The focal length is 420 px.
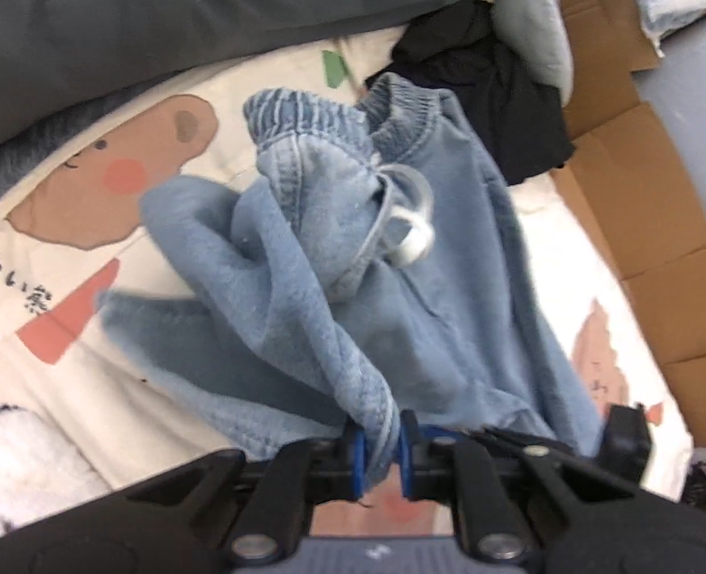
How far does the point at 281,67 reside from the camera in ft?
1.261

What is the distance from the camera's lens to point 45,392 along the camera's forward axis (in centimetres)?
22.5

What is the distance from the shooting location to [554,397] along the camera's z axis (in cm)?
40.3

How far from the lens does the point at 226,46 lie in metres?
0.324

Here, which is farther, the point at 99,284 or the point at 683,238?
the point at 683,238

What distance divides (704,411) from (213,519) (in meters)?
0.987

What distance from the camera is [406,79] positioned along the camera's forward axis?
420 mm

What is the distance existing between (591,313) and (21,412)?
68.6 centimetres

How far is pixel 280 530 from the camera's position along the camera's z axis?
6.1 cm

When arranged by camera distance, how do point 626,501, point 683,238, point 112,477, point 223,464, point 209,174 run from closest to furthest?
point 626,501, point 223,464, point 112,477, point 209,174, point 683,238

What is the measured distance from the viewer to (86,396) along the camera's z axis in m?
0.242

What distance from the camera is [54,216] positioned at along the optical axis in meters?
0.259

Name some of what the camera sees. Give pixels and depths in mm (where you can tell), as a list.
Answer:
- elastic waistband (320, 120)
- white drawstring (415, 232)
- black garment (501, 94): 434 mm
- cream bedspread (99, 242): 274 mm

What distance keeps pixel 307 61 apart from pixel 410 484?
424 millimetres

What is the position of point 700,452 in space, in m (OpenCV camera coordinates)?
(0.774, 0.353, 0.642)

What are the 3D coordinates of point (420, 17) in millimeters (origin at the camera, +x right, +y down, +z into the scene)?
(73, -317, 414)

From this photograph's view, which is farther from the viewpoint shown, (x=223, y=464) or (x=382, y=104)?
(x=382, y=104)

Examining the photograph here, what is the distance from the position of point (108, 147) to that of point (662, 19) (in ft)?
2.337
